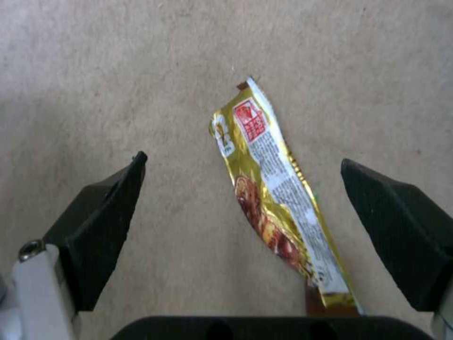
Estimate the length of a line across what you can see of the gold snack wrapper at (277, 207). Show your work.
Real size: about 6.9 cm
Edge pixels: (249, 221), (312, 191)
Size in the image = sqrt((312 - 249)^2 + (221 - 191)^2) = 70 px
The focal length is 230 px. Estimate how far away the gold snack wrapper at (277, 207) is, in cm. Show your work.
Distance from the camera = focal length * real size / size in the image = 230 * 6.9 / 70 = 22.7 cm
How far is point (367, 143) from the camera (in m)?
0.250
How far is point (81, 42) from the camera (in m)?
0.323
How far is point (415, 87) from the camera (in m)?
0.253
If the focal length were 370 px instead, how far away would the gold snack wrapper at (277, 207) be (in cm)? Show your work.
Distance from the camera = focal length * real size / size in the image = 370 * 6.9 / 70 = 36.5 cm
